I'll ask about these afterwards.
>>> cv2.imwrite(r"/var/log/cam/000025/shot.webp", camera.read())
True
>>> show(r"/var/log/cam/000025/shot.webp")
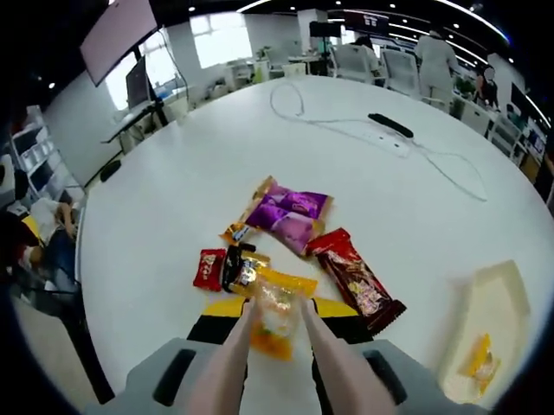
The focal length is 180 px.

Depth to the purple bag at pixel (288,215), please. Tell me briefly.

I'd estimate 0.177 m.

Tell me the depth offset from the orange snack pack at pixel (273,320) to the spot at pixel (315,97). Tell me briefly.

0.361 m farther.

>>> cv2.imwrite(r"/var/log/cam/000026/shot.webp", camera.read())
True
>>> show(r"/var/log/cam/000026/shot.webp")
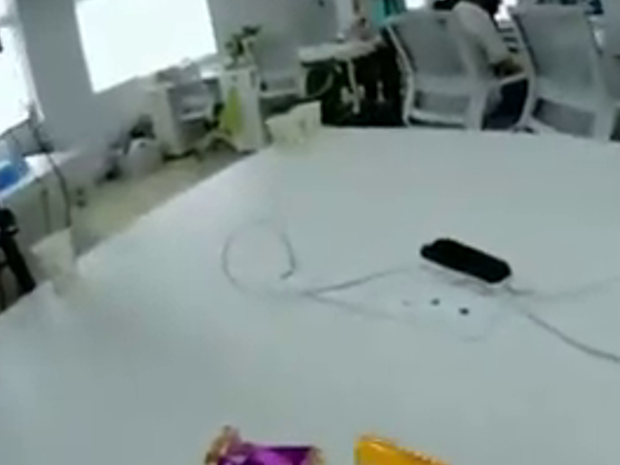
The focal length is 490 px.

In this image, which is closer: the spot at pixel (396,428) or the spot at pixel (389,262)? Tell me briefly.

The spot at pixel (396,428) is closer to the camera.

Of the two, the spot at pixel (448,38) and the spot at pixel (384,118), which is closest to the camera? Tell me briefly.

That would be the spot at pixel (448,38).

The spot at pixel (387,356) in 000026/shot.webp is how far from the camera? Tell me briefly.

0.430 m from the camera.

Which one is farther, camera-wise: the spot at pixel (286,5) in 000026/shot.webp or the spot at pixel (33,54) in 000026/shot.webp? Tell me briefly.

It's the spot at pixel (286,5) in 000026/shot.webp.

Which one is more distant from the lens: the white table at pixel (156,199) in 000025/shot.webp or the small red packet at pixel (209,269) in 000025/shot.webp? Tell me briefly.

The white table sits farther back.

